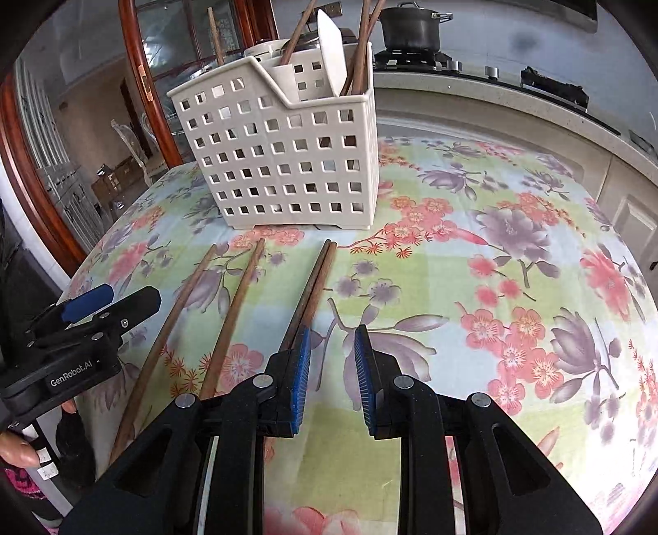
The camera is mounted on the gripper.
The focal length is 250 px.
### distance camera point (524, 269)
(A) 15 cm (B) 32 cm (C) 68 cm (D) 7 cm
A

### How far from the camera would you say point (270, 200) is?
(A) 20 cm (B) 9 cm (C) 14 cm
A

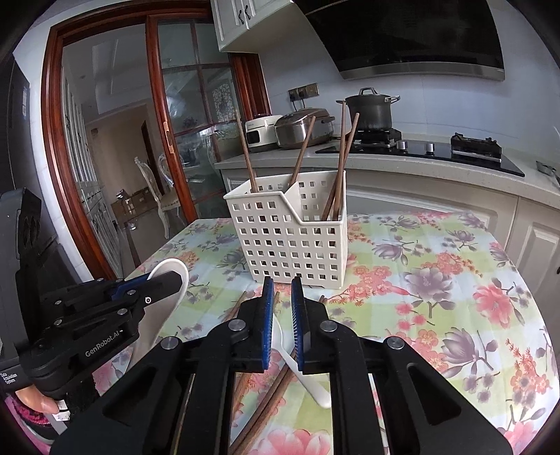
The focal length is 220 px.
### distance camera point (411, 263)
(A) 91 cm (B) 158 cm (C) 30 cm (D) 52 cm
C

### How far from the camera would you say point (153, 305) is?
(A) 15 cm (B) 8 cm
A

